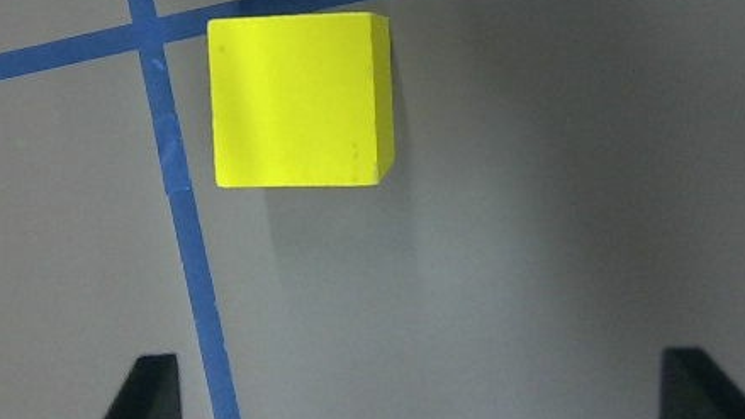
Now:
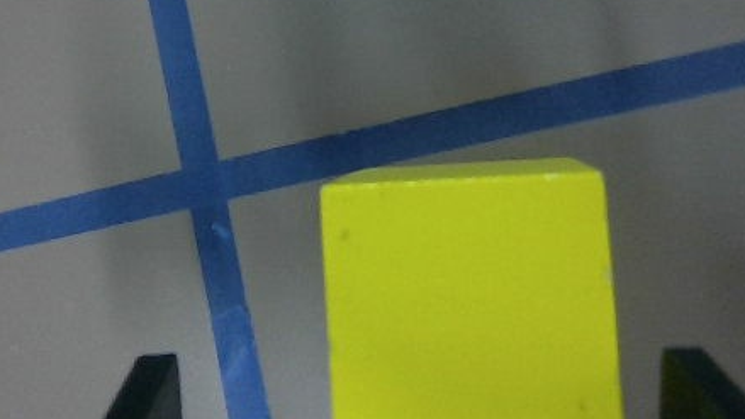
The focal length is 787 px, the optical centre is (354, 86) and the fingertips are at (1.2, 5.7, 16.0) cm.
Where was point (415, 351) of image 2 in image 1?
[261, 115]
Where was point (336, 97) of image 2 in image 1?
out of view
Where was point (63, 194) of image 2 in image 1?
[49, 39]
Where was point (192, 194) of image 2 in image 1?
[139, 39]
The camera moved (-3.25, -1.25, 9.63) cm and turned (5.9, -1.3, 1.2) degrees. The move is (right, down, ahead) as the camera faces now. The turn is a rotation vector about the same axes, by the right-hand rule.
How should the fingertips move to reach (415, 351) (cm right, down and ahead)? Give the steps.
Same point in image 1: (261, 115)
Lens distortion: small
Without the rotation = (261, 115) rotated by (-5.9, 1.3, -1.2) degrees = (280, 198)
Disparity in y = 198 - 351 = -153 px
Pixels from centre = 198 - 86 = 112 px
Depth = (focal length * move down - pixels from centre * move ahead) / disparity = (787 * (-1.25) - 112 * 9.63) / (-153) = (-983.75 - 1078.56) / (-153) = -2062.31 / (-153) = 13.5 cm
Right of the camera = (x - centre x) * depth / focal length = (415 - 354) * 13.5 / 787 = 1.0 cm
Down from the camera = (y - centre y) * depth / focal length = (351 - 86) * 13.5 / 787 = 4.5 cm
From the fingertips = (right, down, depth) - fingertips = (1.0, 4.5, 13.5) - (1.2, 5.7, 16.0) = (-0.2, -1.2, -2.5) cm
Between the fingers? maybe
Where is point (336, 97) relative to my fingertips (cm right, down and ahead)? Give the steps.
Same point in image 1: out of view, so can't triangulate
Depth by eye ≈ 19.3 cm
Right of the camera = (x - centre x) * depth / focal length = (336 - 354) * 19.3 / 787 = -0.4 cm
Down from the camera = (y - centre y) * depth / focal length = (97 - 86) * 19.3 / 787 = 0.3 cm
From the fingertips = (right, down, depth) - fingertips = (-0.4, 0.3, 19.3) - (1.2, 5.7, 16.0) = (-1.6, -5.4, 3.3) cm
Between the fingers? no
